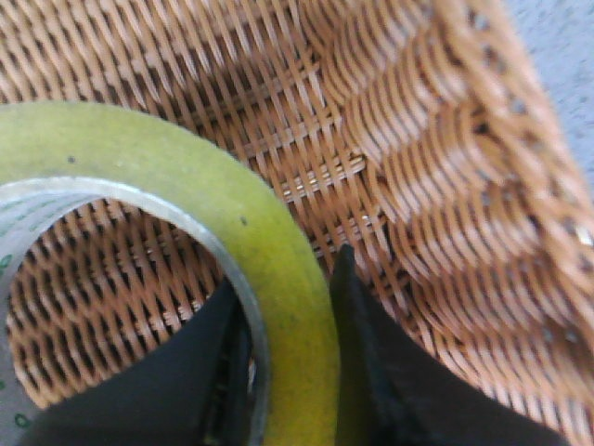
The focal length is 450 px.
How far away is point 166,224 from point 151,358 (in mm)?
98

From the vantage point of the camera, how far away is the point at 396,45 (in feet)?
0.435

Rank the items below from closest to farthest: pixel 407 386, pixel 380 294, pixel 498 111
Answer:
pixel 407 386 < pixel 498 111 < pixel 380 294

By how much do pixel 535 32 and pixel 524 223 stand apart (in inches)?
3.98

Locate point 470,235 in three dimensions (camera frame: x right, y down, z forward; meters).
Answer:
(0.049, 0.009, 0.131)

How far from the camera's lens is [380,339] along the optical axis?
3.50 inches

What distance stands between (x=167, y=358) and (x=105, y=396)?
1.2 centimetres

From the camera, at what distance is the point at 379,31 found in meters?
0.137

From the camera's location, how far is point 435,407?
6.6 centimetres

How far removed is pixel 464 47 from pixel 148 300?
13.3 cm

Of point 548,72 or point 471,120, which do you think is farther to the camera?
point 548,72

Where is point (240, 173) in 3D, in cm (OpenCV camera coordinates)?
(-1.3, -0.6, 10.0)

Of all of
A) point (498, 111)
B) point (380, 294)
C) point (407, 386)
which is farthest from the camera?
point (380, 294)

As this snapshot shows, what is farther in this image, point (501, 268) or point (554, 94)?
point (554, 94)

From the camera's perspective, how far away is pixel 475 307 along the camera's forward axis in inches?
5.59

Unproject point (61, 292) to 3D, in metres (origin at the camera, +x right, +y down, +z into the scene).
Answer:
(-0.087, 0.033, 0.169)

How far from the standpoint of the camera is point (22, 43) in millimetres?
174

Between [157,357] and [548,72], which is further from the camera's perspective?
[548,72]

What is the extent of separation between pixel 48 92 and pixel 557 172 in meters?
0.171

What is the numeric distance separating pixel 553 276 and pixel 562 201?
0.064 ft

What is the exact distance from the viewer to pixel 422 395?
70mm

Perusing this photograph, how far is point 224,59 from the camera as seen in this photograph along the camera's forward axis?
0.556 ft

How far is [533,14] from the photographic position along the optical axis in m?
0.178
